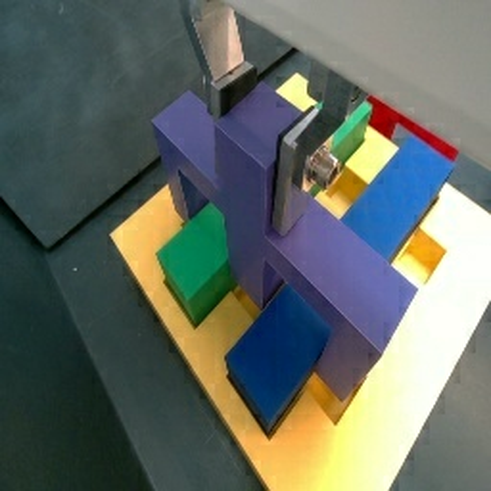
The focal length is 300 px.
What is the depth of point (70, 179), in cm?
30.7
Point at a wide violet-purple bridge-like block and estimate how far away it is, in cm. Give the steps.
Location: (229, 162)
Opposite edges: (182, 97), (389, 337)
Span in pixels = √((389 − 182)² + (337 − 97)²) = 317 px
Physical span ≈ 15.5 cm
Distance from the camera = focal length × physical span ÷ span in pixels = 300 × 15.5 ÷ 317 = 14.7 cm
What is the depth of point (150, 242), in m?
0.244
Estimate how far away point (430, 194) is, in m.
0.214
